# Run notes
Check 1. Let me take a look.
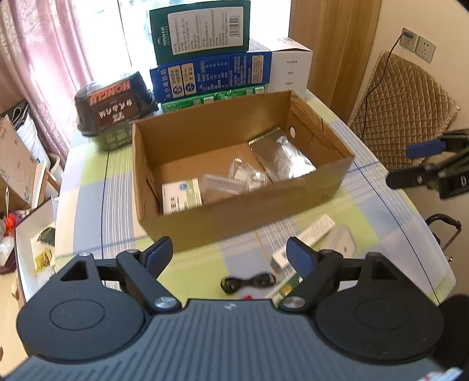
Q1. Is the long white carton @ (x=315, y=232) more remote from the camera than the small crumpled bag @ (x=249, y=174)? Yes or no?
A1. No

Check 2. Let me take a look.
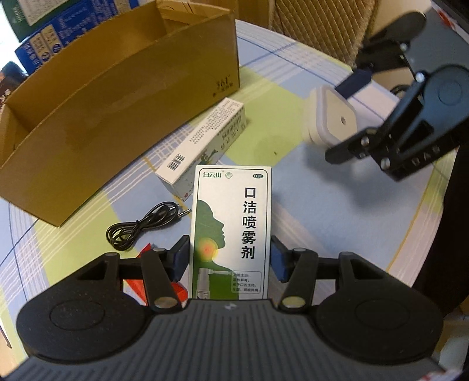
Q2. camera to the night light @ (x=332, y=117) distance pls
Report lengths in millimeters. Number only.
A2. 155

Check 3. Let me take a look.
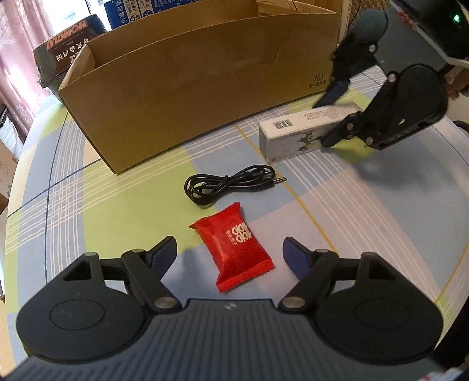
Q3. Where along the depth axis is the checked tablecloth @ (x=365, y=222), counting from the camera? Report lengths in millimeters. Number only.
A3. 174

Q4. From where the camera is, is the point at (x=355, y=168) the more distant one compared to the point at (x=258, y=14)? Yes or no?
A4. No

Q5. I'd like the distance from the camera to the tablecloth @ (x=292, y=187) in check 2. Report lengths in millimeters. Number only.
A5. 221

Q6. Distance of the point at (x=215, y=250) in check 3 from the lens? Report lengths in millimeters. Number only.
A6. 159

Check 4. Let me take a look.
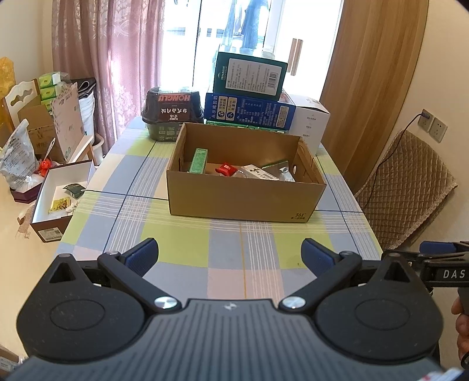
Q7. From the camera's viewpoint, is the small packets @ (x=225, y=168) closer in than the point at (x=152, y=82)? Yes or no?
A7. Yes

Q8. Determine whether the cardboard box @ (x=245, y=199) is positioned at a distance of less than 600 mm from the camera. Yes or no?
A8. Yes

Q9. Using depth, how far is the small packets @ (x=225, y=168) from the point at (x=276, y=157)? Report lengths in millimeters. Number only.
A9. 159

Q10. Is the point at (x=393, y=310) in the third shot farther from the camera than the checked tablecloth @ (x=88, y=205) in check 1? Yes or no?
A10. No

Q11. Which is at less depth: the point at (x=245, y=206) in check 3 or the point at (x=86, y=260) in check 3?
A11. point at (x=86, y=260) in check 3

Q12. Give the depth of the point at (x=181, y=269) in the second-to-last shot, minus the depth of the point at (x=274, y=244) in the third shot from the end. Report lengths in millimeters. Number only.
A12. 41

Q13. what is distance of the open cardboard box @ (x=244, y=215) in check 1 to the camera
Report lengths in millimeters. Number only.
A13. 321

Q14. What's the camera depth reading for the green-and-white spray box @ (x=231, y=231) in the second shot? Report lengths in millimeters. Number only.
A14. 142

